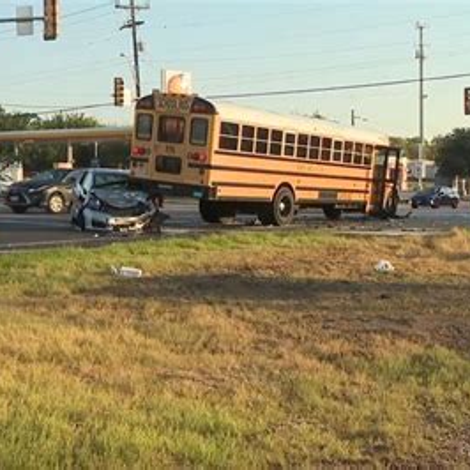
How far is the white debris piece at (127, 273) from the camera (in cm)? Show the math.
Opposite edges: (111, 271), (143, 273)
True size ~ 36.8 cm
Size in pixels = sqrt((143 - 111)**2 + (273 - 271)**2) = 32 px
Focal length ~ 1010 px
Distance = focal length * true size / size in pixels = 1010 * 36.8 / 32 = 1161.5 cm
